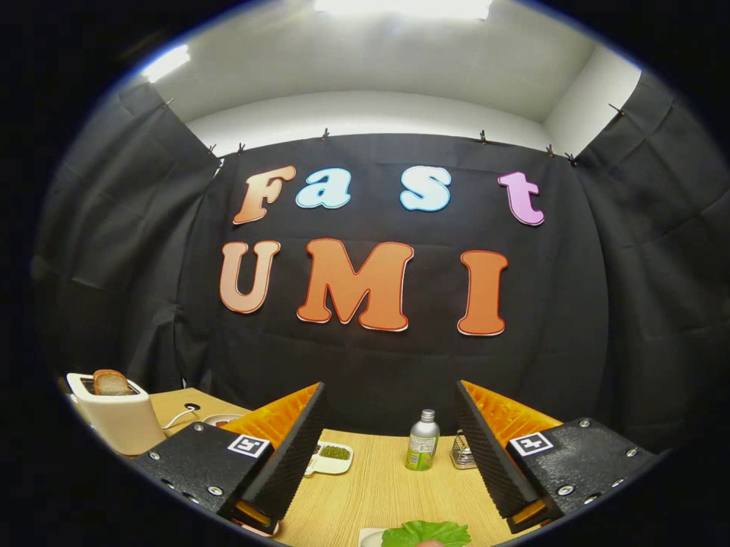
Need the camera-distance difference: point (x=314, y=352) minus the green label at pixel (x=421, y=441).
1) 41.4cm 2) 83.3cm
1) 41.4cm
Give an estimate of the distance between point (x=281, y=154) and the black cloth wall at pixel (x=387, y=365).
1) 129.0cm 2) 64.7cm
1) 129.0cm
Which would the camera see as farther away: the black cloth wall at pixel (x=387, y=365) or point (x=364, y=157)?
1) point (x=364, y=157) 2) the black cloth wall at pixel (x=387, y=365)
1) point (x=364, y=157)
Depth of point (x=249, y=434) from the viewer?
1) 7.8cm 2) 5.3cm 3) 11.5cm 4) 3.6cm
1) 7.8cm
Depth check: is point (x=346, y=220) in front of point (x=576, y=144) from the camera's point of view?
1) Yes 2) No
1) Yes
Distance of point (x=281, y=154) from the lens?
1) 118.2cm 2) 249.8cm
1) 118.2cm
